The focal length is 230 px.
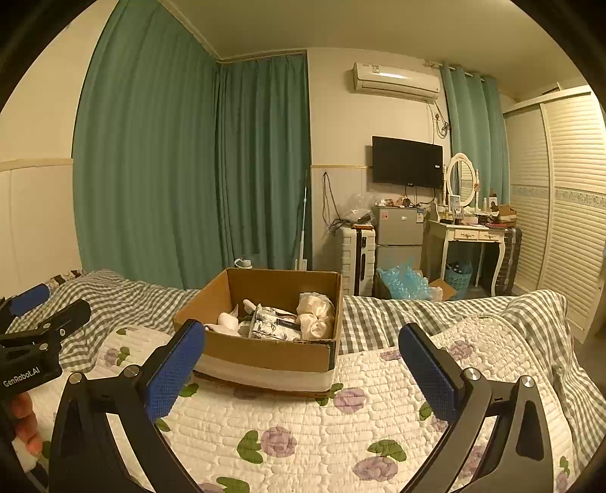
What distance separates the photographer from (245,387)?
28.7cm

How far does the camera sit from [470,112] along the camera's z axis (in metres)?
1.62

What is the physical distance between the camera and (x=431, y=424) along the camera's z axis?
0.20m

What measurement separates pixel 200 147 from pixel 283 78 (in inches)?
43.35

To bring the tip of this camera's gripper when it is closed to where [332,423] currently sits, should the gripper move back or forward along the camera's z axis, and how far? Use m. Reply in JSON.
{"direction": "forward", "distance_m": 0.111}

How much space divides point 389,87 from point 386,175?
35.18 inches

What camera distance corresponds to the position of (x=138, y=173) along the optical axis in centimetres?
104.3

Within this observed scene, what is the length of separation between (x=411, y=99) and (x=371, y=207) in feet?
4.16

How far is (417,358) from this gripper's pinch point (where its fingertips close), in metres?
0.07

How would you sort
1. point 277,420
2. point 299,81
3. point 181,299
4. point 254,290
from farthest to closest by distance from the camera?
point 299,81, point 181,299, point 254,290, point 277,420

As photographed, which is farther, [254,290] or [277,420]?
[254,290]

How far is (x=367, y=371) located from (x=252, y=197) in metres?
2.07

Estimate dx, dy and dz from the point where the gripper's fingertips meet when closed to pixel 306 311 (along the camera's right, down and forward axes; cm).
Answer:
(0.5, 4.7, 20.9)

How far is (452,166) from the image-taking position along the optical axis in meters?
1.82

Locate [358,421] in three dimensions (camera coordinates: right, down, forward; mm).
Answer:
(72, 215, 239)

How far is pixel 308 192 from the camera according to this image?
6.881 ft

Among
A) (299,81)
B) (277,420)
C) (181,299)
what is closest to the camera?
(277,420)

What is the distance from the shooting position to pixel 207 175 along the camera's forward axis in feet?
6.20

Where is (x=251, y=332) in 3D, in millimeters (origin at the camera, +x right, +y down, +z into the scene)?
(-66, 100, 288)

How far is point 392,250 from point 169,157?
5.874ft

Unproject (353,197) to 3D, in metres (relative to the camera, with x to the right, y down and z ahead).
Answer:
(0.452, -0.513, 2.000)

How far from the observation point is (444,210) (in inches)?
72.07

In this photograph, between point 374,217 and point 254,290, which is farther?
point 374,217

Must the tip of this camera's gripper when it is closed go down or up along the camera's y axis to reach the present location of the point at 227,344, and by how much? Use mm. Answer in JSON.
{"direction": "down", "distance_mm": 70}

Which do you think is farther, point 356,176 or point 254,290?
point 356,176

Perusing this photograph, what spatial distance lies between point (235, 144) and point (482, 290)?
2.89 meters

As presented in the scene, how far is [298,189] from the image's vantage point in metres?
2.15
